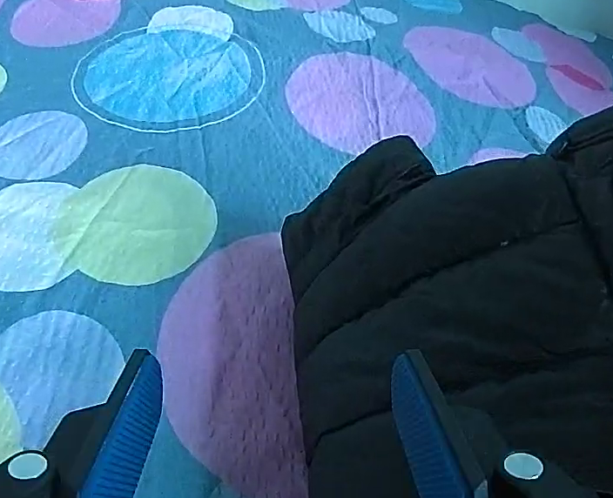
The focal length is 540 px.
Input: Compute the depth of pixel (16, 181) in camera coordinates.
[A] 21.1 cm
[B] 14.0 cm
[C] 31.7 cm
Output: C
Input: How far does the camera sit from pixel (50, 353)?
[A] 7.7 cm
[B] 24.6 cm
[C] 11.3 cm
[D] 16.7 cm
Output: B
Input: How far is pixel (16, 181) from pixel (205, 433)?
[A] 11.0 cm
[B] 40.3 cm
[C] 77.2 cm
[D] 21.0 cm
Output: D
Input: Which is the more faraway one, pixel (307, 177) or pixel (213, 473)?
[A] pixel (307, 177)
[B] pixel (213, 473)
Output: A
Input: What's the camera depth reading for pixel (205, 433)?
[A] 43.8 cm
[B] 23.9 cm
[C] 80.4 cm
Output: B
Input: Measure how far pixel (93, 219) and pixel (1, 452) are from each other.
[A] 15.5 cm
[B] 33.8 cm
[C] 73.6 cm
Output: A
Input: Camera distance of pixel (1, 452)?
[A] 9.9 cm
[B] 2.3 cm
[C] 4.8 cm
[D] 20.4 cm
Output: D
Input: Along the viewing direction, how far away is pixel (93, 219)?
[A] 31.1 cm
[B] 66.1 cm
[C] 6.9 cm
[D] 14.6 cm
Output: A
